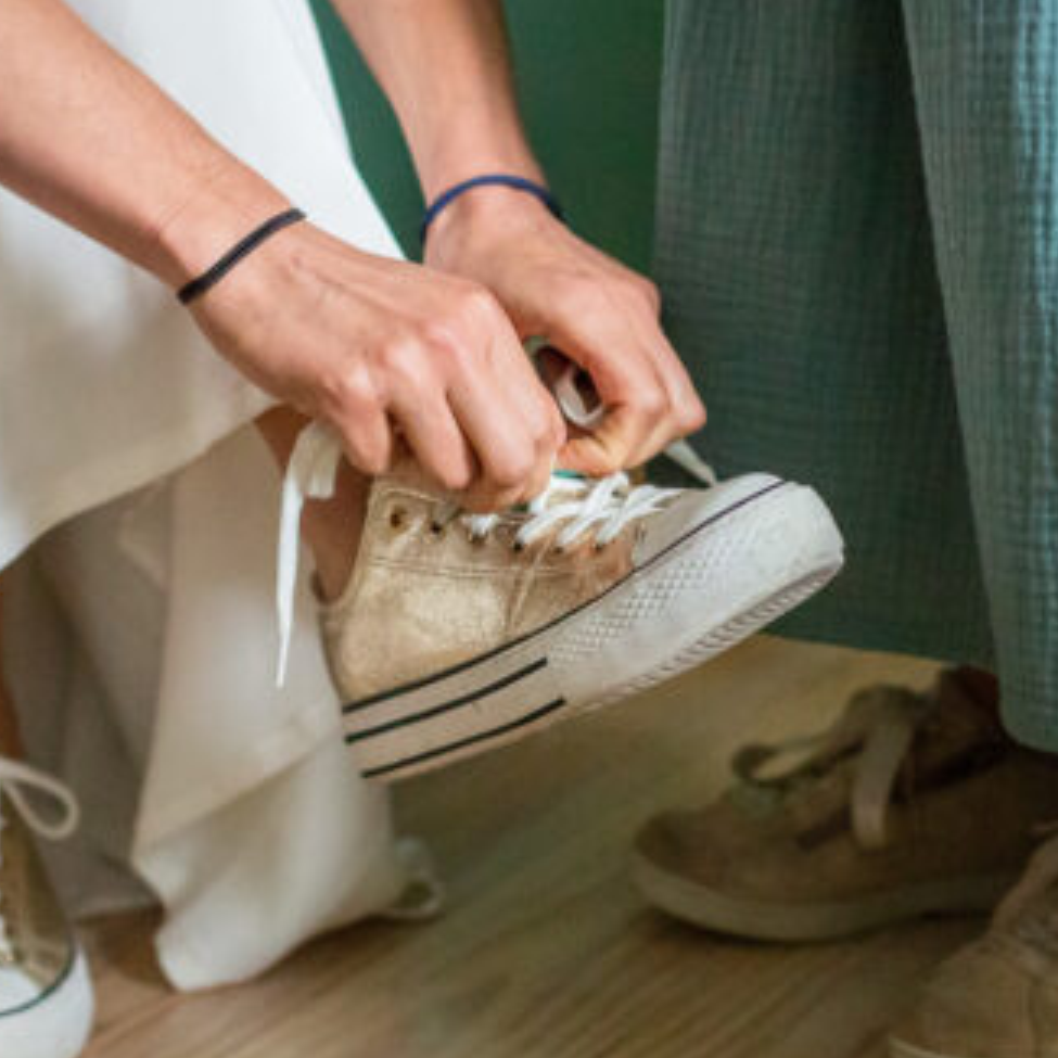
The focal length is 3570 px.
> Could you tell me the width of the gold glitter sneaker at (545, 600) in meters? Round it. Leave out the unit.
0.1
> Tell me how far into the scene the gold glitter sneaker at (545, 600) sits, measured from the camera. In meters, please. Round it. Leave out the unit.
1.5
